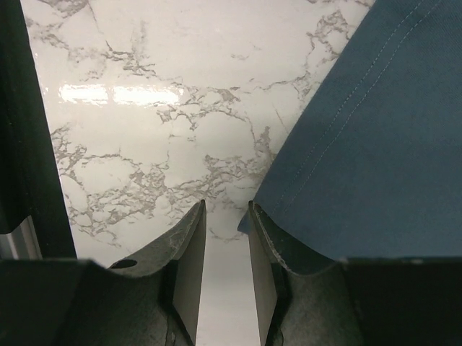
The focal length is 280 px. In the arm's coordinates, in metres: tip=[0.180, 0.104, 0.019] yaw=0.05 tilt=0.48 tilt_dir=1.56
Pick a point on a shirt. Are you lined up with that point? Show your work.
Shirt: pixel (375, 143)
Going straight down, the gripper lands at: (225, 201)
Error right in the picture: about 0.079 m
Error up in the picture: about 0.034 m
Picture right, in the arm's axes = (cos(yaw), sin(yaw)) = (cos(0.05), sin(0.05)) = (0.999, 0.050)
Picture up, in the arm's axes = (-sin(yaw), cos(yaw)) = (-0.050, 0.999)
Move = error right * picture right + error up * picture up = 0.079 * (0.999, 0.050) + 0.034 * (-0.050, 0.999) = (0.077, 0.038) m
New position = tip + move = (0.180, 0.104) + (0.077, 0.038) = (0.257, 0.142) m
Distance to move = sqrt(0.077^2 + 0.038^2) = 0.086 m
Lined up (within 0.02 m)? 0.086 >= 0.02, so no
